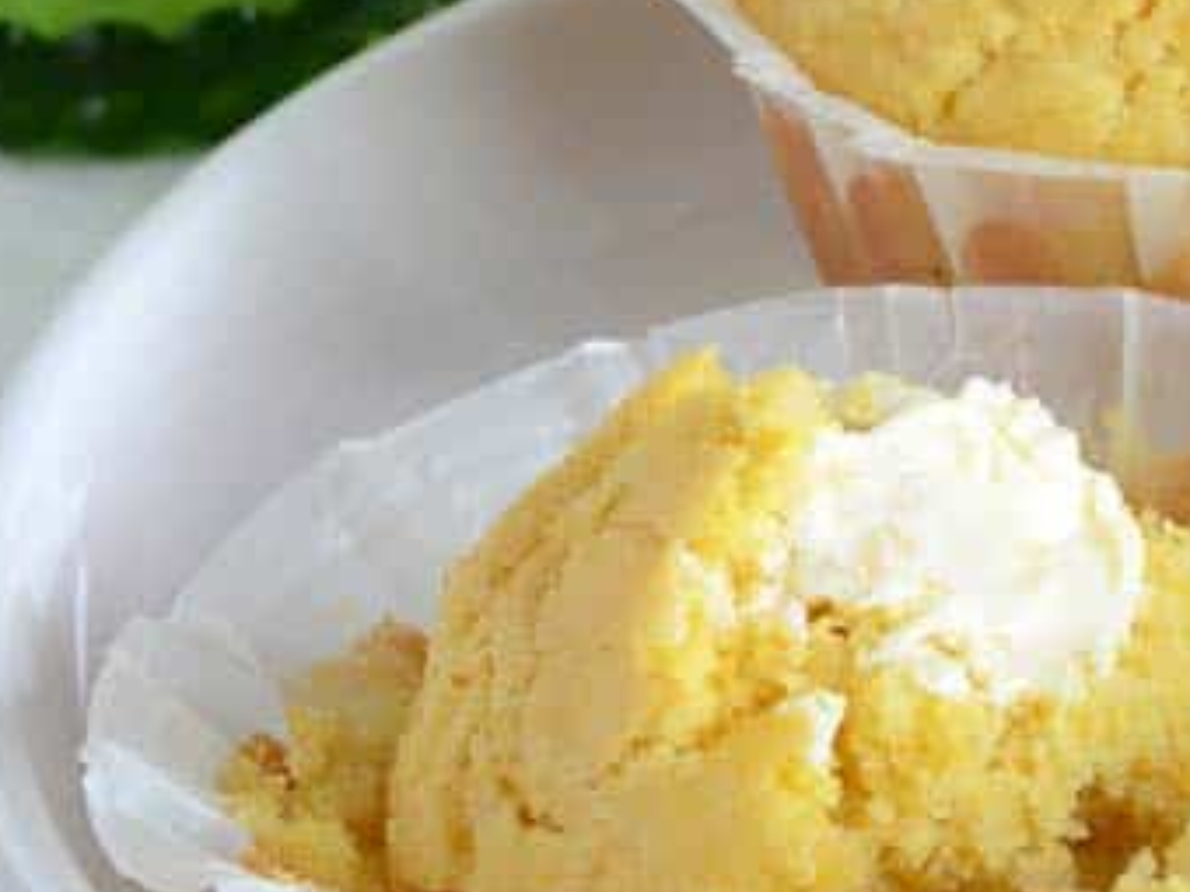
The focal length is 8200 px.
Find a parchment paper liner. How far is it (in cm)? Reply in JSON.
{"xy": [1125, 397], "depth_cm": 58.1}
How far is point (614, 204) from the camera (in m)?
0.64
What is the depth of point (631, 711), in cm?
52.7
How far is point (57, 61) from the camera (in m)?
0.65
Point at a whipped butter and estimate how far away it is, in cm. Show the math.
Pixel: (967, 543)
Opposite edges: (803, 480), (1135, 610)
Span in pixels = √((1135 − 803)² + (610 − 480)²) = 357 px
True span ≈ 2.3 cm
Distance = focal length × true span / span in pixels = 8200 × 2.3 / 357 = 52.8 cm
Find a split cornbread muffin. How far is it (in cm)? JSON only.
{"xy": [1086, 834], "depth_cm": 53.5}
